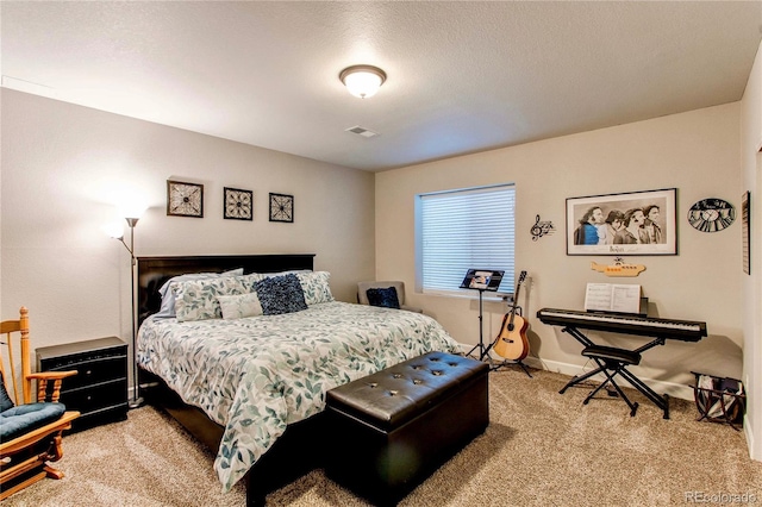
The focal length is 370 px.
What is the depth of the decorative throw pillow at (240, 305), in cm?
323.6
